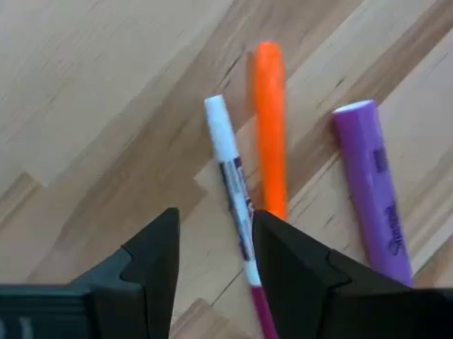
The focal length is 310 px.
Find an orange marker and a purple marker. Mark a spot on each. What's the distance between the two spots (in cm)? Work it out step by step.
Orange marker: at (270, 71), depth ≈ 13.4 cm
Purple marker: at (356, 116), depth ≈ 13.6 cm
Difference in the image plane ≈ 4.4 cm
Depth difference = 13.6 − 13.4 = 0.2 cm
Straight-line distance = √(difference in the image plane² + depth difference²) = √(4.4² + 0.2²) = 4.4 cm
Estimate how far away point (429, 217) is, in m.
0.17
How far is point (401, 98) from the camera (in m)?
0.16
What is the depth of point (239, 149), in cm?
14.4
